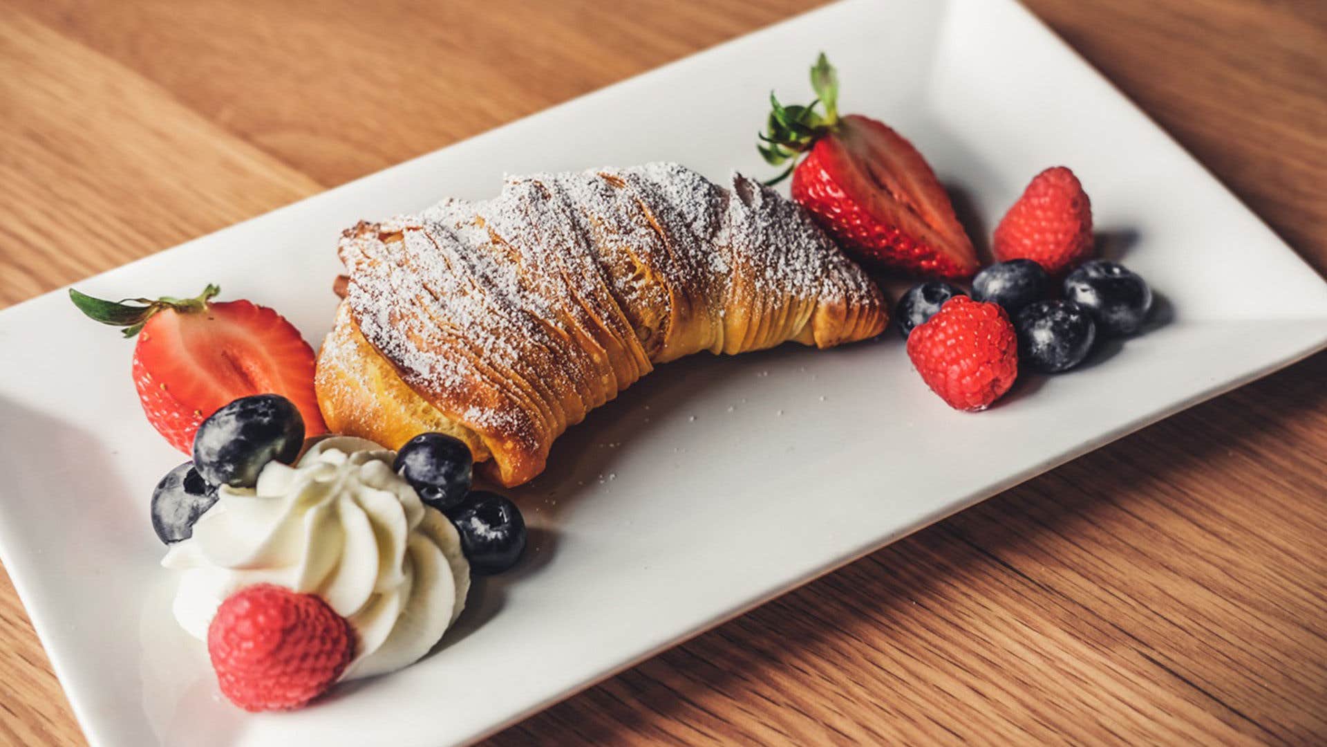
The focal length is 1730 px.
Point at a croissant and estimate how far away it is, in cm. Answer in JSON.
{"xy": [571, 303], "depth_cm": 28.7}
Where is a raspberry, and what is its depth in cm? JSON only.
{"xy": [278, 647], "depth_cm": 24.6}
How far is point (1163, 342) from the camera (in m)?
0.30
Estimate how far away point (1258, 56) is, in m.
0.39
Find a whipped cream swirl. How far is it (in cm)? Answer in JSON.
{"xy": [332, 550], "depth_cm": 25.7}
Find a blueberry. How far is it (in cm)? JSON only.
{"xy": [247, 439], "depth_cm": 26.2}
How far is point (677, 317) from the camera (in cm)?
29.6
